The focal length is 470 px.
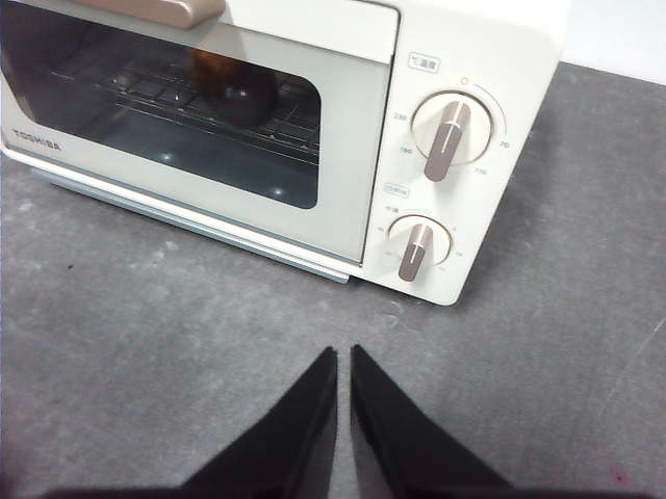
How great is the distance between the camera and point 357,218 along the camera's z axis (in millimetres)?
280

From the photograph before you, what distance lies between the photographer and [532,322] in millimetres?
331

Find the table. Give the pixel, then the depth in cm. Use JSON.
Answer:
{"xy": [156, 343], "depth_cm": 30.0}

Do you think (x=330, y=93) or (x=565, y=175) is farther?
(x=565, y=175)

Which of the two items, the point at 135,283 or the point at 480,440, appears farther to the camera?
the point at 135,283

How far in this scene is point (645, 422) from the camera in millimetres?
287

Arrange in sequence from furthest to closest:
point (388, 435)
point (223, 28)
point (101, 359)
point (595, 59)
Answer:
point (595, 59)
point (101, 359)
point (223, 28)
point (388, 435)

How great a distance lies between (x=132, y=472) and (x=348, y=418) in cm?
11.9

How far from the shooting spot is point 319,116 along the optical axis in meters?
0.260

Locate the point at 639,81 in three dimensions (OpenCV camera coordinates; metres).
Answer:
(0.375, -0.210, 0.591)

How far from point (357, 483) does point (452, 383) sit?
8.6cm

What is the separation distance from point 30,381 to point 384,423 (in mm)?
277

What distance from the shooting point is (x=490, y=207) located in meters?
0.237

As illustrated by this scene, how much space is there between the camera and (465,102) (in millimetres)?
201

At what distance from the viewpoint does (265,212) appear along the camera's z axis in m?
0.309

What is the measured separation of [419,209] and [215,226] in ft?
0.497

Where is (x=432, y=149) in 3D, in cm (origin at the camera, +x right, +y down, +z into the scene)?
(4.0, -4.3, 20.6)

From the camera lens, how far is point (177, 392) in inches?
11.01
